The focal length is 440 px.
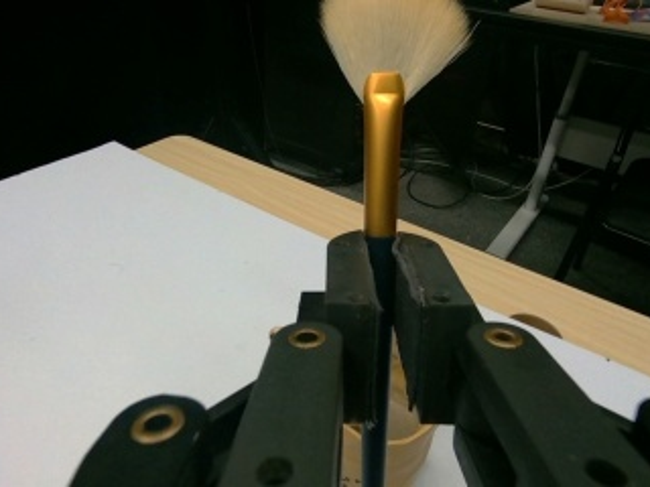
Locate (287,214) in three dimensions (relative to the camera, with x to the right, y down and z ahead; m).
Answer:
(-0.041, -0.033, 0.497)

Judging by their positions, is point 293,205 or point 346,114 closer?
point 293,205

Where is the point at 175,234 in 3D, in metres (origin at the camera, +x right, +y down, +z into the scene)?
(-0.144, -0.009, 0.433)

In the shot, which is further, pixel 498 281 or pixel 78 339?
pixel 498 281

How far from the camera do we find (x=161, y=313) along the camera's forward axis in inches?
13.80

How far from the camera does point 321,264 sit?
1.303 feet

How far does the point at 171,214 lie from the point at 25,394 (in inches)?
8.45

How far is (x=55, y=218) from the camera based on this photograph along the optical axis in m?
0.45

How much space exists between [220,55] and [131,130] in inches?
15.68

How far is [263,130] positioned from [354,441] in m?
1.68

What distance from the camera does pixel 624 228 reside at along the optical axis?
0.88 m

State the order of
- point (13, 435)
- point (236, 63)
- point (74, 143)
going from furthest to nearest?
1. point (236, 63)
2. point (74, 143)
3. point (13, 435)

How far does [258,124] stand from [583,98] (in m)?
1.15

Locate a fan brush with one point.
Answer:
[382,153]

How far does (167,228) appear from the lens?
440 millimetres

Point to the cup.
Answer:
[391, 443]

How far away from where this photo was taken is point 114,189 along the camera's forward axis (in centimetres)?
49.5

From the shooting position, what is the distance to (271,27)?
5.023 feet

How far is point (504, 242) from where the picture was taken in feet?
4.81
